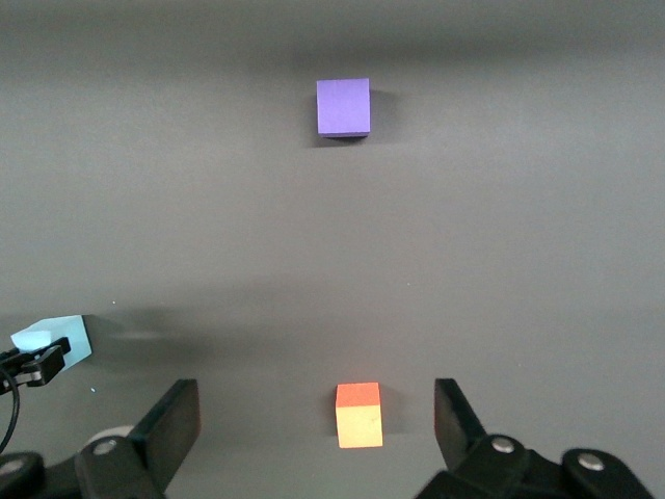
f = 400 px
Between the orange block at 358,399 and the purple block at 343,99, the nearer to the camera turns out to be the purple block.
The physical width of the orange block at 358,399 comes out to 0.059 m.
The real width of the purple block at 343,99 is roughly 0.061 m.
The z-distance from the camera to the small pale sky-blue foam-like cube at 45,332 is 0.533 m.
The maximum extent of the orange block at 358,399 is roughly 0.084 m.
